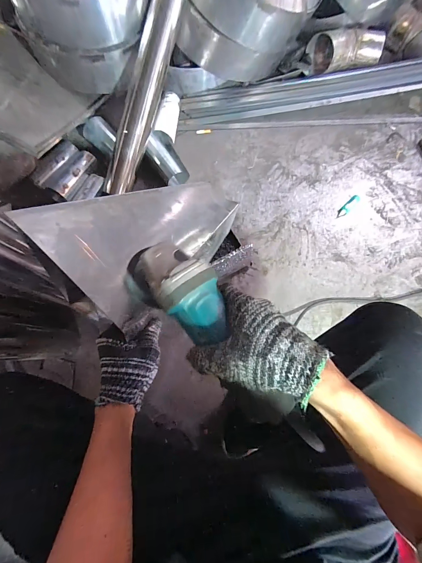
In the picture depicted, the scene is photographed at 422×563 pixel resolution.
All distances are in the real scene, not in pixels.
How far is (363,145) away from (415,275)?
0.485 metres

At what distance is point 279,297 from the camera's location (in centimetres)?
83.3

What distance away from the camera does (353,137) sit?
990mm

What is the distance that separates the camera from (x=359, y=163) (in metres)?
0.962

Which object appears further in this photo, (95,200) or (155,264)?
(95,200)

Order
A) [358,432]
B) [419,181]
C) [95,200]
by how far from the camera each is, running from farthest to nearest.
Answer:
[419,181], [95,200], [358,432]

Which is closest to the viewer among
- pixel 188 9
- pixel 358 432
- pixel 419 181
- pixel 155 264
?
pixel 358 432

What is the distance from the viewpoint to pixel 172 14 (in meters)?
0.761

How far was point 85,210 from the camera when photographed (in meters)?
0.451

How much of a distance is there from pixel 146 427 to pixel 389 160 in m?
1.123

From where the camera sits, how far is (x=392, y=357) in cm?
38.7

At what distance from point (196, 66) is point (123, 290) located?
942mm

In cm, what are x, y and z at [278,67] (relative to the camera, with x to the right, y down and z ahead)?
(24.6, -78.1, 101.4)

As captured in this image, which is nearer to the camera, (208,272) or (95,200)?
(208,272)

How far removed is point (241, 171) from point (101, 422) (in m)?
0.845

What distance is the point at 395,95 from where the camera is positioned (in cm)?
101.6

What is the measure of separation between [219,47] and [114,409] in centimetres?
107.3

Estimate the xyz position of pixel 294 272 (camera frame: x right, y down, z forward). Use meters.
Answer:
(0.259, -0.027, 0.864)

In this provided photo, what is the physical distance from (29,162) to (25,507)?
0.845 metres

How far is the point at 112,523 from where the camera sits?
32.2 centimetres

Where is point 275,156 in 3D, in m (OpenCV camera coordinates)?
(0.222, -0.434, 0.962)

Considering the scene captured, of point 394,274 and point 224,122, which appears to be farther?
point 224,122

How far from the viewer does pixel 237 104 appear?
100.4 centimetres
